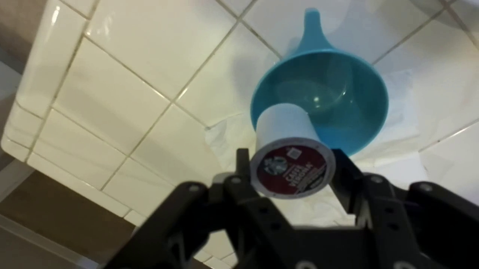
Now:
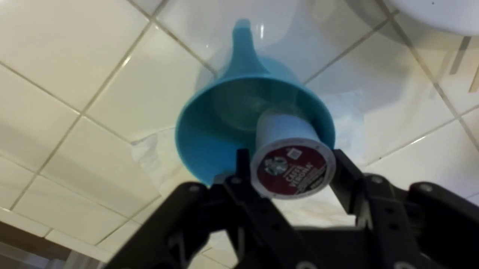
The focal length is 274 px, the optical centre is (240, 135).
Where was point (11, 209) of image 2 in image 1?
[101, 189]
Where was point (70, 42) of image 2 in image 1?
[173, 41]
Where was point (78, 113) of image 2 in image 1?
[169, 101]
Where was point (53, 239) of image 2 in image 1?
[129, 219]
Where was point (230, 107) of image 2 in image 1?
[298, 92]
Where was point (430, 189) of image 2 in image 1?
on the gripper
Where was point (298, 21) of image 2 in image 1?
[361, 14]
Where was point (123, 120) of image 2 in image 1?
[205, 107]
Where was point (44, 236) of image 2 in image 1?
[123, 216]
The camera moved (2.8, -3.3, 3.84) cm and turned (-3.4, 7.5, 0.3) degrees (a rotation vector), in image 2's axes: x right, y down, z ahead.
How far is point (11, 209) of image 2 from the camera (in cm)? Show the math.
Match in image 1: (101, 189)
Lens distortion: small
Corrected for the turn = (101, 189) rotated by (3.4, -7.5, -0.3) degrees = (54, 177)
Disparity in x = 54 − 11 = 43 px
Pixels from centre = 54 − 240 = -186 px
Depth = (focal length × move right − pixels from centre × move ahead) / disparity = (274 × 2.8 − (-186) × 3.84) / 43 = (767.2 − (-714.24)) / 43 = 1481.44 / 43 = 34.5 cm
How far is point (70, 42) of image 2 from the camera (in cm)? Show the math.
Match in image 1: (173, 41)
Lens distortion: small
Corrected for the turn = (173, 41) rotated by (3.4, -7.5, -0.3) degrees = (131, 18)
Disparity in x = 131 − 70 = 61 px
Pixels from centre = 131 − 240 = -109 px
Depth = (focal length × move right − pixels from centre × move ahead) / disparity = (274 × 2.8 − (-109) × 3.84) / 61 = (767.2 − (-418.56)) / 61 = 1185.76 / 61 = 19.4 cm
